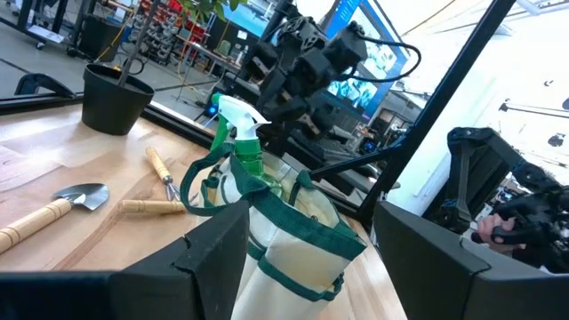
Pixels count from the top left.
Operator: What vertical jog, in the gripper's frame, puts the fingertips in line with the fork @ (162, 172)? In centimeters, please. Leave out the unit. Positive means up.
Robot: -11.7
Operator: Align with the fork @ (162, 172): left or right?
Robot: left
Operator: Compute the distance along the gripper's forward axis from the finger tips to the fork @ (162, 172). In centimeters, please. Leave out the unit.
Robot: 32.8
